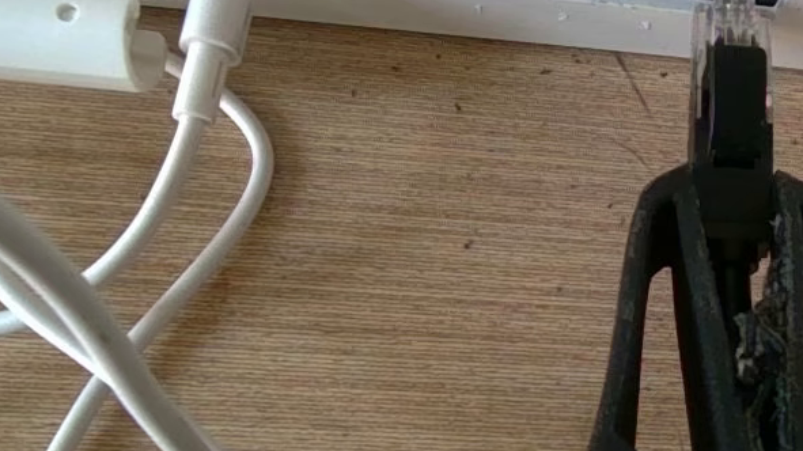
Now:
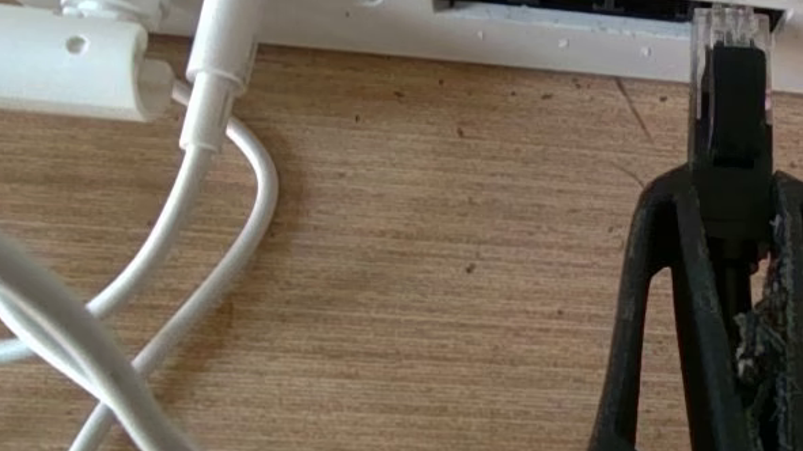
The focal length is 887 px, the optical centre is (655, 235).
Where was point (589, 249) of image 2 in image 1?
[588, 225]
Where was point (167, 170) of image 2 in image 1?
[160, 144]
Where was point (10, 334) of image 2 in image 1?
[1, 307]
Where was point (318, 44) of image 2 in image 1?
[314, 17]
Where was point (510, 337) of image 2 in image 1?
[508, 313]
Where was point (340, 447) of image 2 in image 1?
[336, 423]
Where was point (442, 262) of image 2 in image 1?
[439, 238]
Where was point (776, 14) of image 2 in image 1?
out of view
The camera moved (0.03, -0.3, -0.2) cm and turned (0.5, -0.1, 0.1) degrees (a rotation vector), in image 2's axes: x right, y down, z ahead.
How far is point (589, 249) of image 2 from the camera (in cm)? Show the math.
Same point in image 1: (588, 225)
Lens distortion: small
Corrected for the turn = (588, 225) rotated by (-0.5, 0.1, -0.1) degrees = (590, 233)
Shift in y = 233 − 249 = -16 px
Pixels from centre = 233 − 235 = -2 px
Depth = (focal length × move down − pixels from centre × move ahead) ÷ shift = (887 × (-0.3) − (-2) × (-0.2)) ÷ (-16) = (-266.1 − 0.4) ÷ (-16) = -266.5 ÷ (-16) = 16.7 cm
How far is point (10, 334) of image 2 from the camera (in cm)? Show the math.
Same point in image 1: (1, 307)
Lens distortion: too large to triangulate
Estimated depth ≈ 14.1 cm
